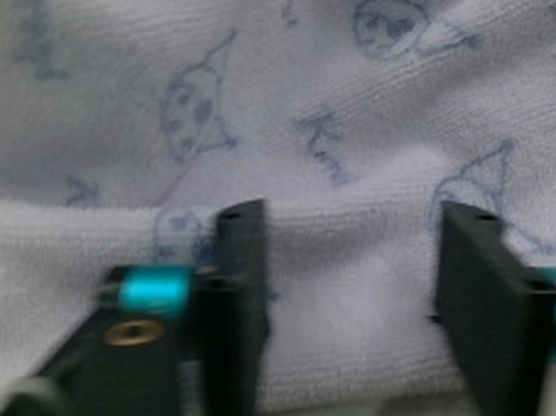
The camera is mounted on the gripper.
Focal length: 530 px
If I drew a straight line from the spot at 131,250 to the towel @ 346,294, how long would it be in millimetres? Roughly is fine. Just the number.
38
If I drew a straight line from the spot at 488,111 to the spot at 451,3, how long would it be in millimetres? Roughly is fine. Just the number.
24
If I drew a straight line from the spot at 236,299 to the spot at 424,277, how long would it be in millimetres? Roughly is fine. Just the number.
40
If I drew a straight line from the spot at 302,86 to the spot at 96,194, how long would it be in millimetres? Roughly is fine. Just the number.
44
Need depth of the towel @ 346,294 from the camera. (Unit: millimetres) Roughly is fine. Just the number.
95
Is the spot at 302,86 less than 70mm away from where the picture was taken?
no
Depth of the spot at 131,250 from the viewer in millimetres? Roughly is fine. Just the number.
90
